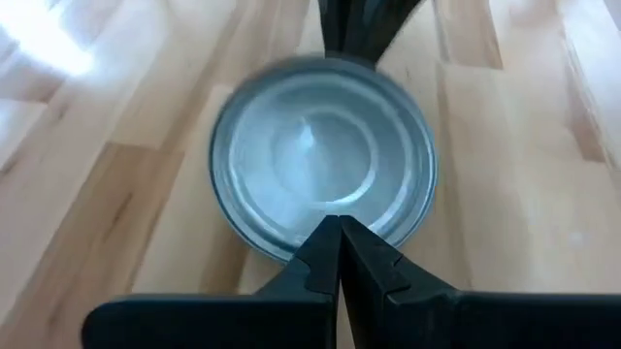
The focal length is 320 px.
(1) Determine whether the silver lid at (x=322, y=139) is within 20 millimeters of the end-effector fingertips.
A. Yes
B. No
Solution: B.
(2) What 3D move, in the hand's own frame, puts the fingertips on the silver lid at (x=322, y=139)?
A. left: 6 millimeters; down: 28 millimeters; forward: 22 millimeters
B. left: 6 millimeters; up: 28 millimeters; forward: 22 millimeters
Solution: B.
